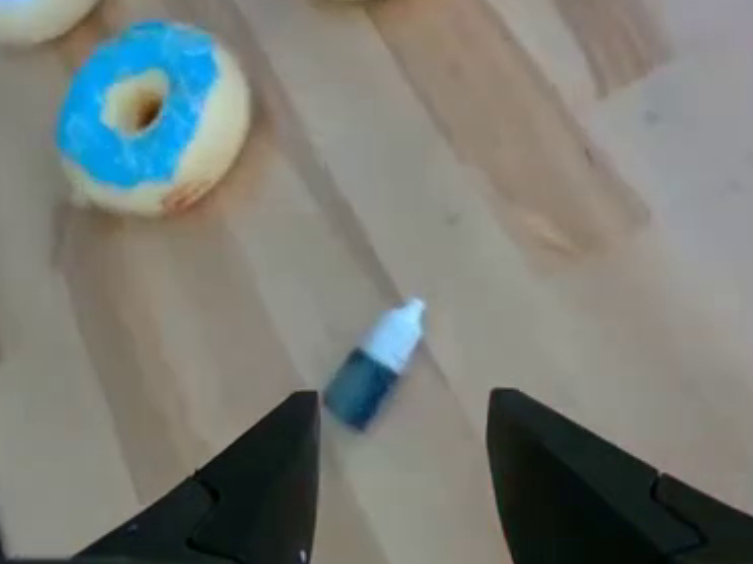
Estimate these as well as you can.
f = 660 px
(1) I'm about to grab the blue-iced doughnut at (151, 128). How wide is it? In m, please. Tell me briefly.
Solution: The blue-iced doughnut at (151, 128): about 0.077 metres.
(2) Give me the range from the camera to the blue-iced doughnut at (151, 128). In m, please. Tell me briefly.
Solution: About 0.257 metres.
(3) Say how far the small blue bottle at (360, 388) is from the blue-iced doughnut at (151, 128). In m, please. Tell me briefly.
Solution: approx 0.132 metres
